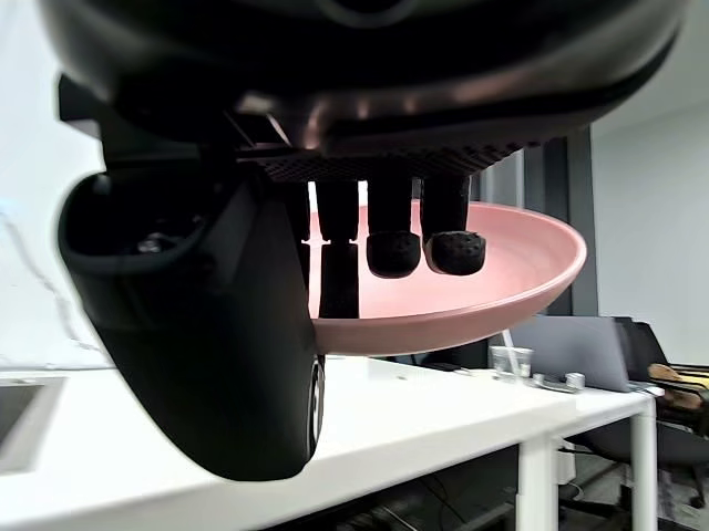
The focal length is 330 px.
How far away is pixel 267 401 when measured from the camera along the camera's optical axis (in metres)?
0.068

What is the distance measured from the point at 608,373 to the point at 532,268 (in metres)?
0.939

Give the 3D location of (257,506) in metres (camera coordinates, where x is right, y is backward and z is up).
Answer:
(-0.076, -0.250, -0.177)

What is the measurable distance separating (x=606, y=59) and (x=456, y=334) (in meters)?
0.085

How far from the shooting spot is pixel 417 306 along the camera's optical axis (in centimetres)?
19.0

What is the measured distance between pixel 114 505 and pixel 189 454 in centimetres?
22.6

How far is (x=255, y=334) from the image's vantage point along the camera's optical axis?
0.202ft

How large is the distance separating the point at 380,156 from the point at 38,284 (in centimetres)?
78.9

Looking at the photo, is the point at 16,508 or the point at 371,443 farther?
the point at 371,443

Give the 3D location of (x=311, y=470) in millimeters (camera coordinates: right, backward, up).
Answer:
(-41, -286, -172)

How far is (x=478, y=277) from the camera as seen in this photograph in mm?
191

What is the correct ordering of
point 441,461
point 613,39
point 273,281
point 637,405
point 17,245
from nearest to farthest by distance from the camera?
1. point 613,39
2. point 273,281
3. point 441,461
4. point 17,245
5. point 637,405

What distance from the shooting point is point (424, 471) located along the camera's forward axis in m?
0.367

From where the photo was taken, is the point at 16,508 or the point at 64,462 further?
the point at 64,462

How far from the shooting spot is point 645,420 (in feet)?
2.636

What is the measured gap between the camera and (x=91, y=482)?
24.2 cm

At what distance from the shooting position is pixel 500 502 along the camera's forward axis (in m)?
0.491

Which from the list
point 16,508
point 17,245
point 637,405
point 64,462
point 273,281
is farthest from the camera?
point 637,405

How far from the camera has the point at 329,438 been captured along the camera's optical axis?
0.349 meters

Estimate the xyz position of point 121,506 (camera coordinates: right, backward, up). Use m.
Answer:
(-0.156, -0.216, -0.155)

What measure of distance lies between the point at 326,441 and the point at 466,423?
7.75 inches

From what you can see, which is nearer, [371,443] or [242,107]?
[242,107]

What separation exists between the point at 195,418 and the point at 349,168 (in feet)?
0.208
